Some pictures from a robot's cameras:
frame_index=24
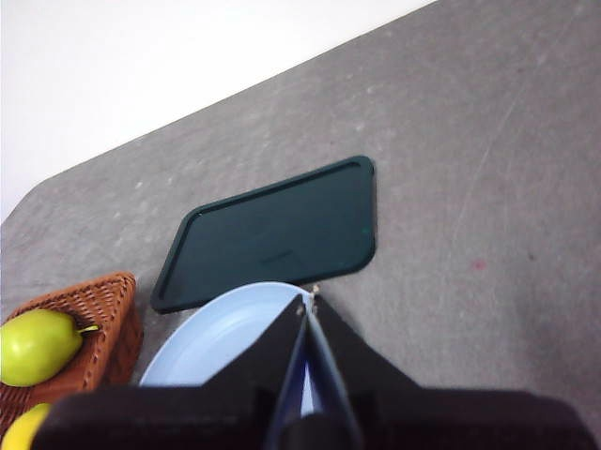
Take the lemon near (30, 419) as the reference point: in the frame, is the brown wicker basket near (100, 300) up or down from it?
up
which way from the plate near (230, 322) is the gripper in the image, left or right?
right
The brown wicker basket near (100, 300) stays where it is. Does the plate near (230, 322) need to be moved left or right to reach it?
left
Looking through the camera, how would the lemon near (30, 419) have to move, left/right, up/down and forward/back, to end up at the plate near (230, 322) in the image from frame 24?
right: 16 cm, up: 7 cm, forward: 6 cm
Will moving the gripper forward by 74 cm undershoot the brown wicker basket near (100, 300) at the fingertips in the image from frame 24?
nope
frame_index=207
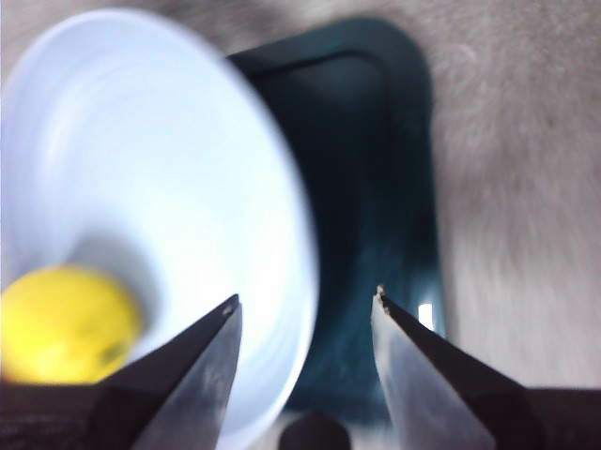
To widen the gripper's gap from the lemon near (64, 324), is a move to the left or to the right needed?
right
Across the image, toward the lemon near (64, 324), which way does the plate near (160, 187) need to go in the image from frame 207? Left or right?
left
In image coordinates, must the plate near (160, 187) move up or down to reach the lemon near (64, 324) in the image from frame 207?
down
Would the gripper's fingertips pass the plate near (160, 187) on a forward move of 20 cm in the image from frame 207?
yep
